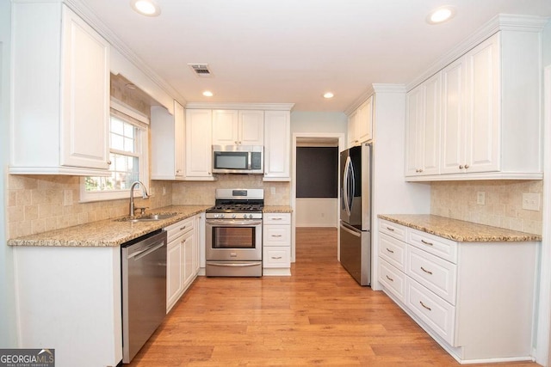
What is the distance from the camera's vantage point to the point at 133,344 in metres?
1.72

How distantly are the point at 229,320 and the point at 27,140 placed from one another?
6.66 ft

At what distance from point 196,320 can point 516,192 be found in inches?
114

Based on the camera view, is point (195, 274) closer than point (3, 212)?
No

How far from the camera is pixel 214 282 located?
3.21m

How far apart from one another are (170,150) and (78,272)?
2.03m

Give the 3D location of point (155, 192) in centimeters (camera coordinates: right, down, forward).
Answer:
(-162, 12, 341)

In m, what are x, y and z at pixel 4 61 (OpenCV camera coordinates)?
(-1.61, -0.73, 1.50)

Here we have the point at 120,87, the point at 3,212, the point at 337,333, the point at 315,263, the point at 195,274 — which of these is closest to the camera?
the point at 3,212

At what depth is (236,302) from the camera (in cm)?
268

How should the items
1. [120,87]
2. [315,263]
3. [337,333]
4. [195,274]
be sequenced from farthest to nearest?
[315,263], [195,274], [120,87], [337,333]

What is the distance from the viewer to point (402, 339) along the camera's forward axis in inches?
81.7

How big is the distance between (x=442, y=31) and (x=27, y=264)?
3234 millimetres

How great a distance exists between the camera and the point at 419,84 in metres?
2.74

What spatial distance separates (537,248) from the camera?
1794mm

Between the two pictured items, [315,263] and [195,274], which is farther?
[315,263]

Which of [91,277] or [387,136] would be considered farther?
[387,136]

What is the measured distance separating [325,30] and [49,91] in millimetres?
1865

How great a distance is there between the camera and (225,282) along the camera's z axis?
322 cm

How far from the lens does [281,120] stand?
145 inches

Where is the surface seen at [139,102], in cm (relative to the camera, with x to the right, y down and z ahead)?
(-162, -96, 301)

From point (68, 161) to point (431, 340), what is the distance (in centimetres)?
296

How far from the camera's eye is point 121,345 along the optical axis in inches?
64.8
